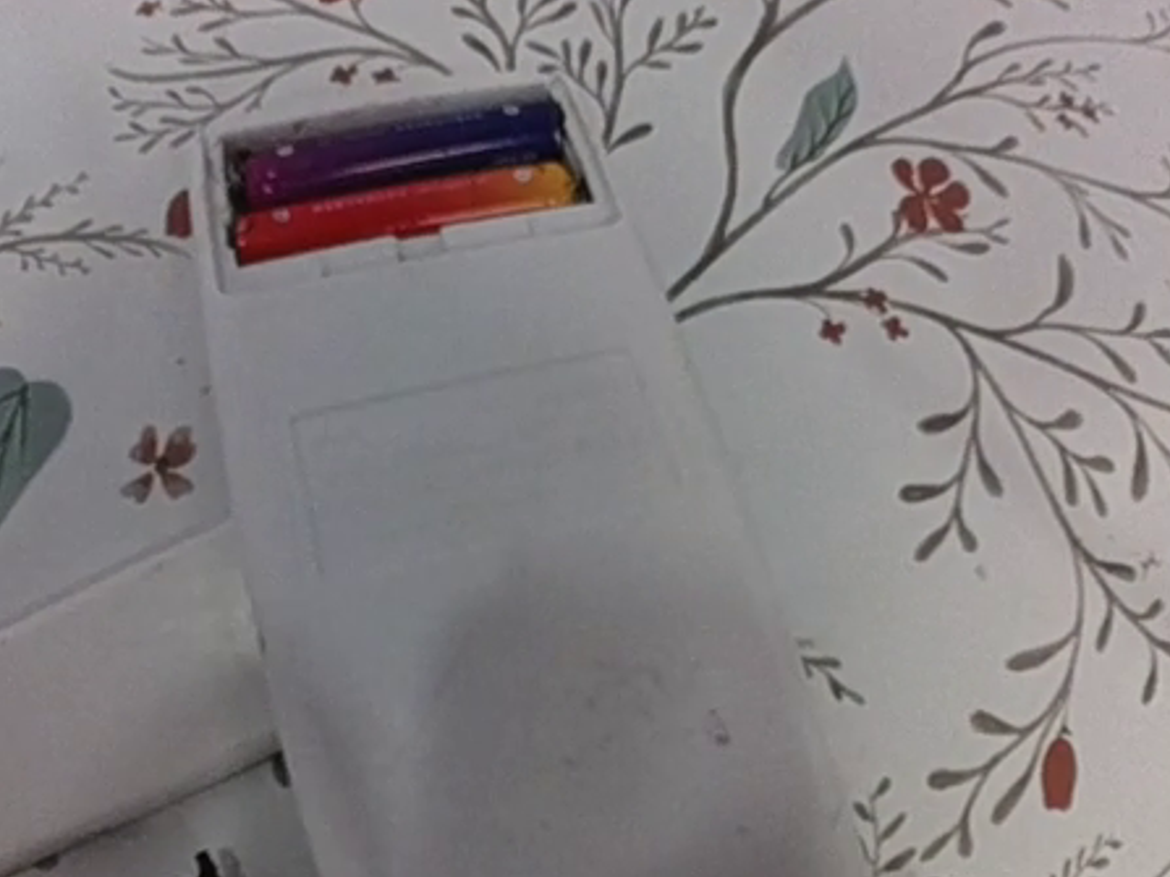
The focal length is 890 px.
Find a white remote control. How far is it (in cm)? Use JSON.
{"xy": [579, 825], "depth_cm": 7.9}
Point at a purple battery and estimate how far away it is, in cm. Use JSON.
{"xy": [433, 145], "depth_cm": 10.9}
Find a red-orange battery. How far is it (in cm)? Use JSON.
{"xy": [409, 210], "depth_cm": 10.5}
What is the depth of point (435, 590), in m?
0.086
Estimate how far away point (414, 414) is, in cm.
9.3
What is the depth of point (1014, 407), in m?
0.127
